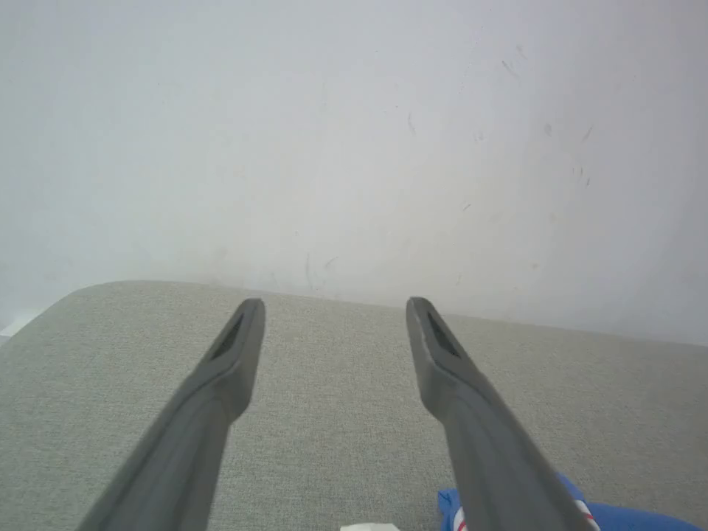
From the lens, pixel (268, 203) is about 568 millimeters away.
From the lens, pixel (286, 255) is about 608 millimeters away.
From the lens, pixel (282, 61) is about 482 millimeters away.
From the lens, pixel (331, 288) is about 637 millimeters away.
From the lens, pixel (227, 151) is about 531 millimeters away.
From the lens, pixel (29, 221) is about 568 millimeters away.
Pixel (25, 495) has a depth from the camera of 214 millimeters.
